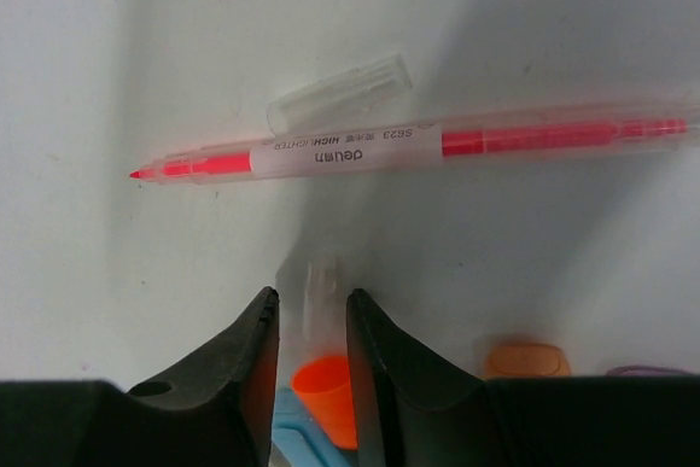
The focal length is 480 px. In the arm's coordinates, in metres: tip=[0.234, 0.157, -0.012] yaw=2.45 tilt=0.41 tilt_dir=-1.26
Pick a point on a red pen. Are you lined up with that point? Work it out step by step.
Red pen: pixel (529, 135)
Where the gripper would land: (316, 291)
Error right in the image: about 0.049 m
Error up in the image: about 0.064 m
Image right, in the arm's axes = (cos(yaw), sin(yaw)) = (cos(2.45), sin(2.45)) = (-0.770, 0.638)
Image up, in the arm's axes = (-sin(yaw), cos(yaw)) = (-0.638, -0.770)
Move = error right * image right + error up * image up = 0.049 * (-0.770, 0.638) + 0.064 * (-0.638, -0.770) = (-0.079, -0.018) m
Target = tip + move = (0.234, 0.157) + (-0.079, -0.018) = (0.155, 0.139) m
Distance to move = sqrt((-0.079)^2 + (-0.018)^2) = 0.081 m
Lined up (within 0.02 m)? 0.081 >= 0.02, so no
